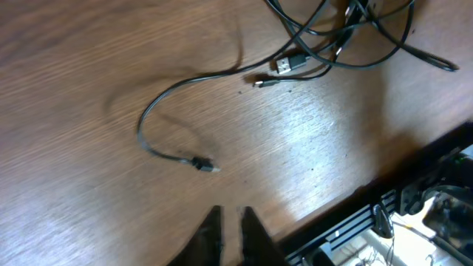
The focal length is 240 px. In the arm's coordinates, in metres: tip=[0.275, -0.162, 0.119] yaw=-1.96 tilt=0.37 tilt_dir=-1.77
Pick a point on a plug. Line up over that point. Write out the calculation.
Plug: at (202, 163)
Spot straight below the gripper: (181, 117)
Gap right in the image ≈ 0.015 m
Gap up in the image ≈ -0.048 m
Image right, in the arm's axes = (cos(yaw), sin(yaw)) = (cos(-1.96), sin(-1.96)) = (-0.379, -0.925)
Image up, in the arm's axes = (-sin(yaw), cos(yaw)) = (0.925, -0.379)
Move = gap right · image right + gap up · image up = 0.015 · (-0.379, -0.925) + (-0.048) · (0.925, -0.379) = (-0.050, 0.004) m
New position = tip + move = (0.275, -0.162) + (-0.050, 0.004) = (0.225, -0.158) m
Length of the move = √((-0.050)² + 0.004²) = 0.050 m
Already lined up (within 0.02 m)? 0.050 ≥ 0.02, so no
